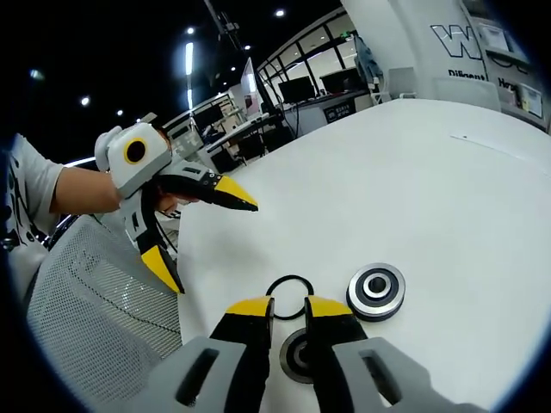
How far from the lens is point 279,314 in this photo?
0.14 metres

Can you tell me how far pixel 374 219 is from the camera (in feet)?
0.58

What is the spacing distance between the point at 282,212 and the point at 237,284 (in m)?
0.12

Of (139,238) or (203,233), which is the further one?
(203,233)

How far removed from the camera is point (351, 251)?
0.16 m

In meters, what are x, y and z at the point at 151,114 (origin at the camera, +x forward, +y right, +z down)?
(3.349, -3.476, -2.567)

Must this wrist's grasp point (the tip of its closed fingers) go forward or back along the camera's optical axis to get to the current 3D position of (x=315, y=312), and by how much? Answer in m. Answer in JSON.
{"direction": "back", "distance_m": 0.042}

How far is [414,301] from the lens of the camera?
0.313ft

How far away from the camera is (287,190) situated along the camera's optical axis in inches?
12.17

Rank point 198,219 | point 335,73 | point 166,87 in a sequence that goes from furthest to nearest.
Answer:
point 166,87
point 335,73
point 198,219

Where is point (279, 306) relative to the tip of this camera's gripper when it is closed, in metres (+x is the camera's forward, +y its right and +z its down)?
(0.017, -0.008, 0.021)

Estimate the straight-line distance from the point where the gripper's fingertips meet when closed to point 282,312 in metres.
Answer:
0.03

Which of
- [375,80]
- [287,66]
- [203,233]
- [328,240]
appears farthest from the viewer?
[287,66]

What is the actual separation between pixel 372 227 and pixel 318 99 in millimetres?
2454

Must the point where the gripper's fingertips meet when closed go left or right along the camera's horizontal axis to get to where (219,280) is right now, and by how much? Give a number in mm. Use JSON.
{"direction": "left", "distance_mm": 79}

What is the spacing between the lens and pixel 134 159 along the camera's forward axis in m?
0.14

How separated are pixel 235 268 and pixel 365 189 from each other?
0.635ft

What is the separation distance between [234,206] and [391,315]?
0.547 feet

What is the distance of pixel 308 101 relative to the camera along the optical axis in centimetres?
221.9

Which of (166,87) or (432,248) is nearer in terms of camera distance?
(432,248)

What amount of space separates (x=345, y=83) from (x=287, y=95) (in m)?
0.85

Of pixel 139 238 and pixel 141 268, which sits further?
pixel 141 268

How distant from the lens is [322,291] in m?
0.14

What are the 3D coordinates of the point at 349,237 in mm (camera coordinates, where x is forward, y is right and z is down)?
(175, 67, 26)

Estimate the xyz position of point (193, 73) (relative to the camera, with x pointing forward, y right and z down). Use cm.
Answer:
(277.0, -198.5, -302.4)

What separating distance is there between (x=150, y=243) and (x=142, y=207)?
4.8cm

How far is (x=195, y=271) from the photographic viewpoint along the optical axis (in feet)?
0.74
